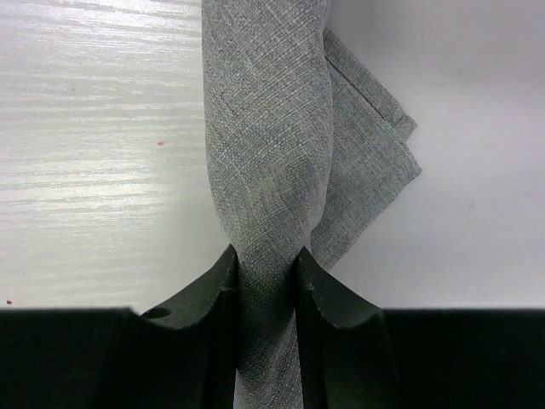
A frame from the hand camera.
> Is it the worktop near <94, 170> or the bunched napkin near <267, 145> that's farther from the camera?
the worktop
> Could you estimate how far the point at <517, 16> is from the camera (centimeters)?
approximately 15 cm
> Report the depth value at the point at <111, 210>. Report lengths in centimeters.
approximately 14 cm
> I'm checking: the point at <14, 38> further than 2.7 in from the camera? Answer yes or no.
yes
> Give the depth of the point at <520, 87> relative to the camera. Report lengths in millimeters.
approximately 160 mm
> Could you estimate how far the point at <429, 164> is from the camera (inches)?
approximately 6 in
